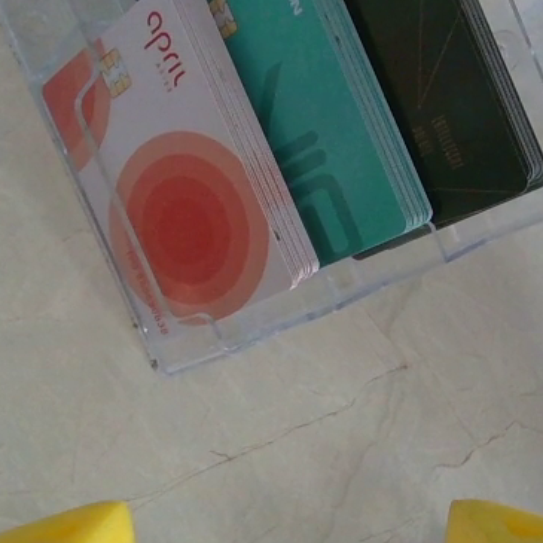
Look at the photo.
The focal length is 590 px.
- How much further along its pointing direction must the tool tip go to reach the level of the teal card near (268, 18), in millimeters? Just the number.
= 108
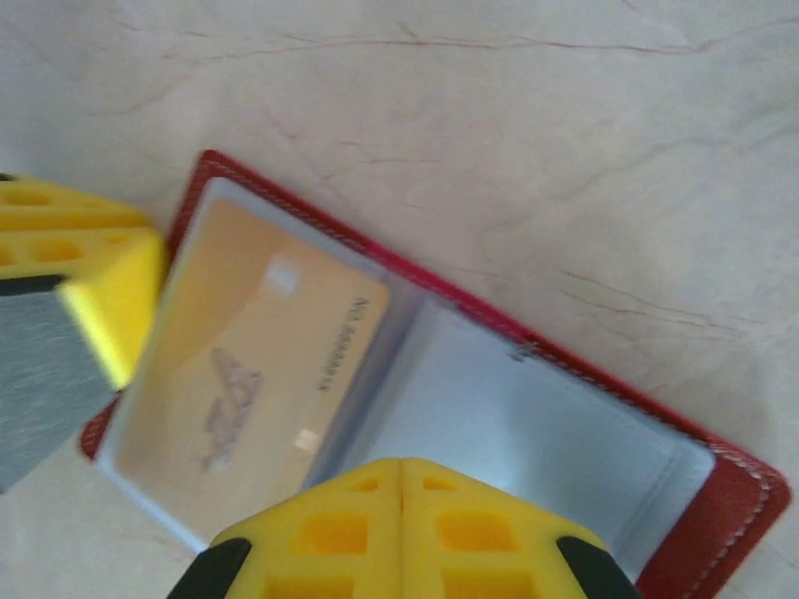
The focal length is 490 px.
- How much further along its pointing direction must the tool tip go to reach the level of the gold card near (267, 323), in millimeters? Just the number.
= 40
